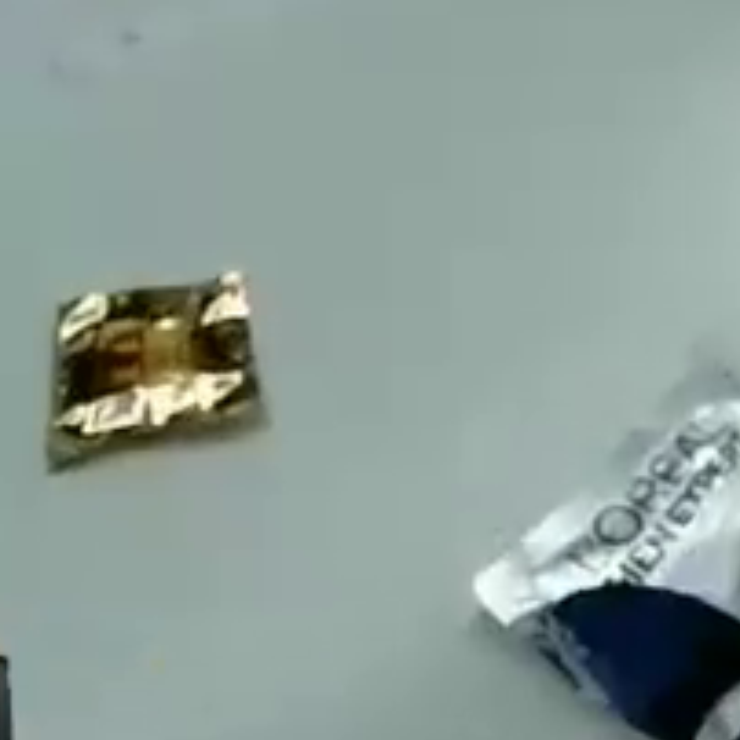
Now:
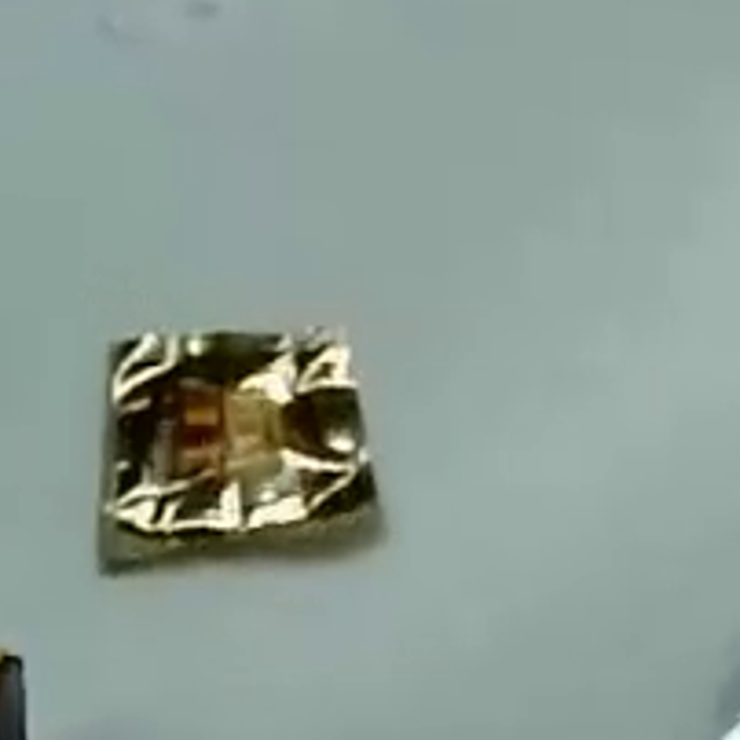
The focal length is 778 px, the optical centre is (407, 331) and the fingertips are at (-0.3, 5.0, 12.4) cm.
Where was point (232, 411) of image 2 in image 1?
[150, 342]
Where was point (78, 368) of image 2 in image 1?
[28, 327]
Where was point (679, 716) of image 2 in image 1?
[507, 543]
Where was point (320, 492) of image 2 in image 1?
[218, 392]
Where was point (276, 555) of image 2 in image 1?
[184, 440]
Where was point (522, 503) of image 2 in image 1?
[379, 390]
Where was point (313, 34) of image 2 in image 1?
[228, 51]
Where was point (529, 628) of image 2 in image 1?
[381, 480]
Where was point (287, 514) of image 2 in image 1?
[191, 408]
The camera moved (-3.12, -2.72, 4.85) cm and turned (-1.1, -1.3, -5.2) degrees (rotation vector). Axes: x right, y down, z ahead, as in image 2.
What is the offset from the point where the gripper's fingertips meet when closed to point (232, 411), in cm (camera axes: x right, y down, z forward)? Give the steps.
In image 1: (150, 342)
Lens distortion: small
With the camera's turn undone = (150, 342) rotated by (1.1, 1.3, 5.2) degrees = (170, 305)
Parallax in y = 305 - 411 = -106 px
Pixels from centre = 305 - 331 = -26 px
Depth = (focal length * move down - pixels from centre * move ahead) / parallax = (778 * (-2.72) - (-26) * 4.85) / (-106) = (-2116.16 - (-126.1)) / (-106) = -1990.06 / (-106) = 18.8 cm
Right of the camera = (x - centre x) * depth / focal length = (232 - 407) * 18.8 / 778 = -4.2 cm
Down from the camera = (y - centre y) * depth / focal length = (411 - 331) * 18.8 / 778 = 1.9 cm
From the fingertips = (right, down, depth) - fingertips = (-4.2, 1.9, 18.8) - (-0.3, 5.0, 12.4) = (-3.9, -3.1, 6.4) cm
Between the fingers? no
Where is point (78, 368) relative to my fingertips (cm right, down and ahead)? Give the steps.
In image 1: (28, 327)
Lens distortion: too large to triangulate
Depth by eye: about 18.8 cm
Right of the camera: about -8.5 cm
Down from the camera: about 1.0 cm
From the fingertips = (right, down, depth) - fingertips = (-8.5, 1.0, 18.8) - (-0.3, 5.0, 12.4) = (-8.2, -4.0, 6.4) cm
Between the fingers? no
